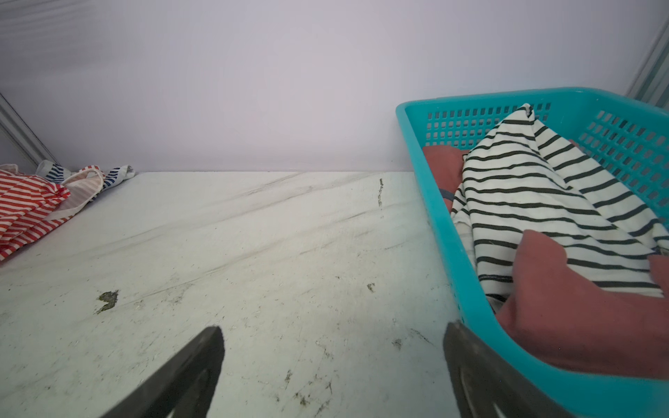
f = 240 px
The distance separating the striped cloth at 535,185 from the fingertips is 29.6 cm.
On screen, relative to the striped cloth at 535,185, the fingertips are lower.
